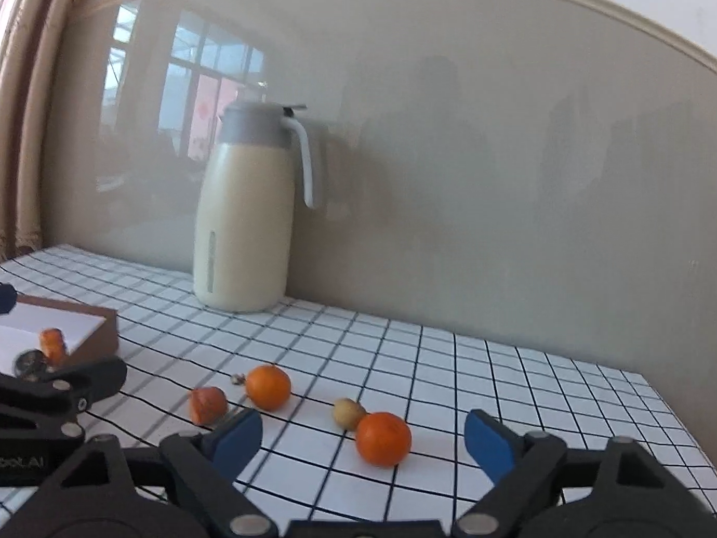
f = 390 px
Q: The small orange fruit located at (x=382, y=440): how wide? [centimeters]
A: Approx. 4.1 centimeters.
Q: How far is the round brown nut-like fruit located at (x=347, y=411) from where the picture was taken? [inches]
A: Approx. 12.2 inches.
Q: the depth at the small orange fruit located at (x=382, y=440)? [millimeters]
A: Approx. 269 millimeters.
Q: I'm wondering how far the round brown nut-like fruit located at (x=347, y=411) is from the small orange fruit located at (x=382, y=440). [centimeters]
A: Approx. 5.0 centimeters.
